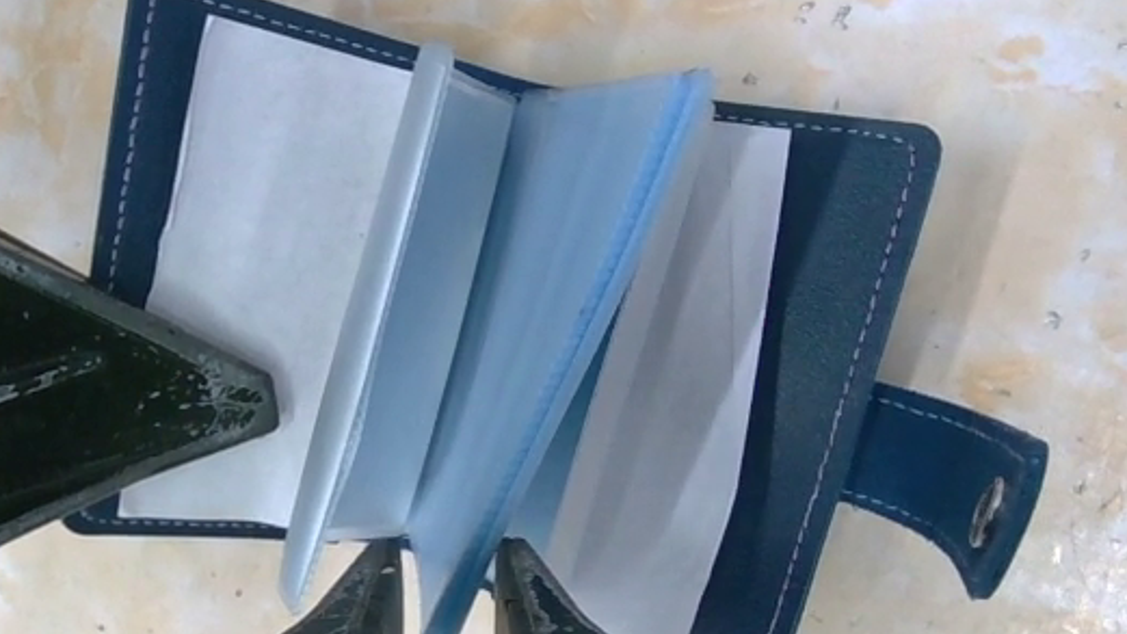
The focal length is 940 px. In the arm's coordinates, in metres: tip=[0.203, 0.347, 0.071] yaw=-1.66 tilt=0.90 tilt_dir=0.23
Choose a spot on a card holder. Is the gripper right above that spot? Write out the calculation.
Card holder: pixel (866, 444)
Where the gripper would land: (449, 557)
Offset right in the image ~ 0.062 m
Offset up in the image ~ 0.018 m
Image right, in the arm's axes = (cos(yaw), sin(yaw)) = (cos(-1.66), sin(-1.66)) = (-0.089, -0.996)
Image up, in the arm's axes = (-sin(yaw), cos(yaw)) = (0.996, -0.089)
Move = offset right * image right + offset up * image up = 0.062 * (-0.089, -0.996) + 0.018 * (0.996, -0.089) = (0.012, -0.063) m
Target = tip + move = (0.203, 0.347) + (0.012, -0.063) = (0.215, 0.284) m
Distance to move = sqrt(0.012**2 + (-0.063)**2) = 0.064 m
Lined up (within 0.02 m)? 0.064 >= 0.02, so no
